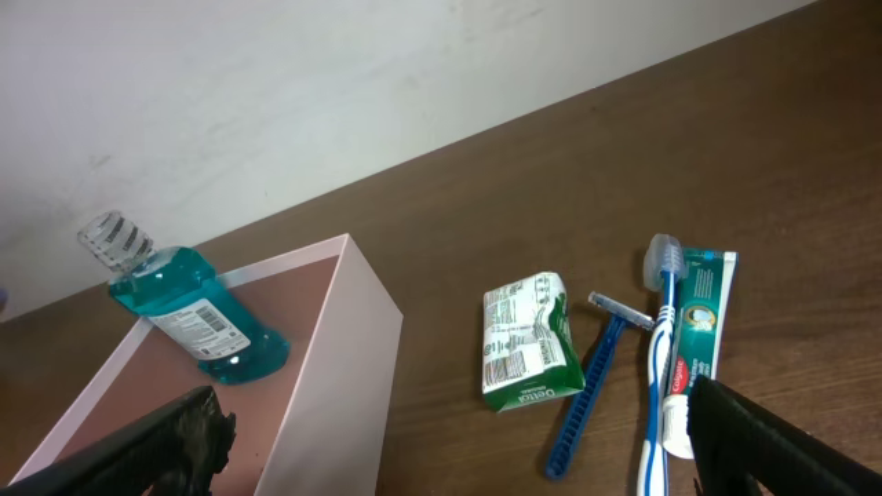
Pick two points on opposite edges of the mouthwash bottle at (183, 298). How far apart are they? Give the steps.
Actual size: about 17.3 cm
Opposite edges: (91, 222), (272, 371)
Size in the image = sqrt((272 - 91)^2 + (371 - 222)^2) = 234 px
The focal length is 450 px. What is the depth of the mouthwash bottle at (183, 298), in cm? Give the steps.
Distance = focal length * actual size / size in the image = 450 * 17.3 / 234 = 33.3 cm
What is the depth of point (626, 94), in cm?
52.4
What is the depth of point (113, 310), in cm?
65.1
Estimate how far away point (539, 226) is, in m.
0.40
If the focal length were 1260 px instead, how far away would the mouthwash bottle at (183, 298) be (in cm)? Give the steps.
Distance = focal length * actual size / size in the image = 1260 * 17.3 / 234 = 93.2 cm
